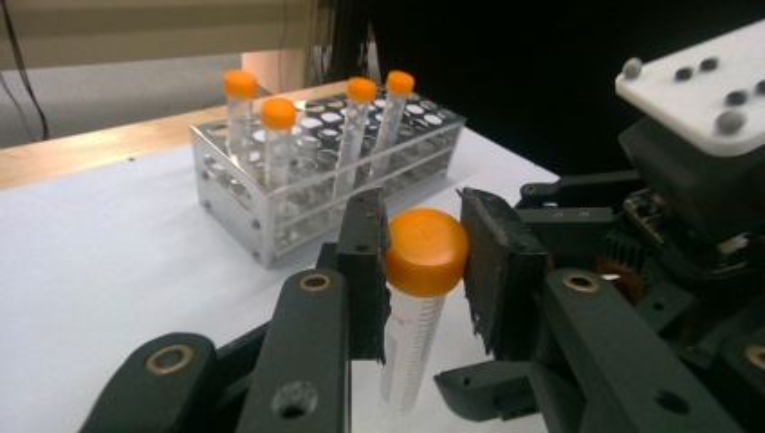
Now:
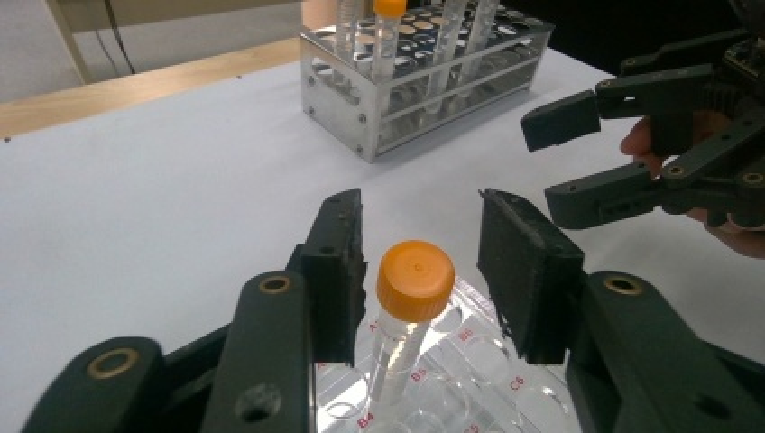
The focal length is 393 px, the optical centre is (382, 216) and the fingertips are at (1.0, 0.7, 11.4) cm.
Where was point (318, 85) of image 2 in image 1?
[212, 182]
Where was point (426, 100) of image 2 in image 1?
[333, 199]
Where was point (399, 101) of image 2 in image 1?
[299, 204]
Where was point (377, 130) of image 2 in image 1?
[272, 237]
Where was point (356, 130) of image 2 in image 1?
[251, 234]
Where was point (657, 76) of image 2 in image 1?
[558, 215]
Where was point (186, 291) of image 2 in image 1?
out of view
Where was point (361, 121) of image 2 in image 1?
[255, 227]
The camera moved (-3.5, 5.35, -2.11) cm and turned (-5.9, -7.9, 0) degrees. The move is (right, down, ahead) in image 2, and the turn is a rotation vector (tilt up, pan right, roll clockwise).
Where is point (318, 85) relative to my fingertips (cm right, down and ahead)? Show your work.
Same point in image 1: (212, 182)
Lens distortion: small
With the camera's turn undone = (212, 182) rotated by (5.9, 7.9, 0) degrees = (271, 143)
Disparity in y = 143 - 85 = 58 px
Pixels from centre = 143 - 216 = -73 px
Depth = (focal length * move down - pixels from centre * move ahead) / disparity = (393 * 5.35 - (-73) * (-2.11)) / 58 = (2102.55 - 154.03) / 58 = 1948.52 / 58 = 33.6 cm
Right of the camera = (x - centre x) * depth / focal length = (318 - 382) * 33.6 / 393 = -5.5 cm
Down from the camera = (y - centre y) * depth / focal length = (85 - 216) * 33.6 / 393 = -11.2 cm
Offset = (right, down, depth) - fingertips = (-5.5, -11.2, 33.6) - (1.0, 0.7, 11.4) = (-6.5, -11.9, 22.2) cm
Between the fingers? no
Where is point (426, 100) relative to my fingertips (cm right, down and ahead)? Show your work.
Same point in image 1: (333, 199)
Lens distortion: small
With the camera's turn undone = (333, 199) rotated by (5.9, 7.9, 0) degrees = (387, 158)
Disparity in y = 158 - 100 = 58 px
Pixels from centre = 158 - 216 = -58 px
Depth = (focal length * move down - pixels from centre * move ahead) / disparity = (393 * 5.35 - (-58) * (-2.11)) / 58 = (2102.55 - 122.38) / 58 = 1980.17 / 58 = 34.1 cm
Right of the camera = (x - centre x) * depth / focal length = (426 - 382) * 34.1 / 393 = 3.8 cm
Down from the camera = (y - centre y) * depth / focal length = (100 - 216) * 34.1 / 393 = -10.1 cm
Offset = (right, down, depth) - fingertips = (3.8, -10.1, 34.1) - (1.0, 0.7, 11.4) = (2.8, -10.8, 22.7) cm
Between the fingers? no
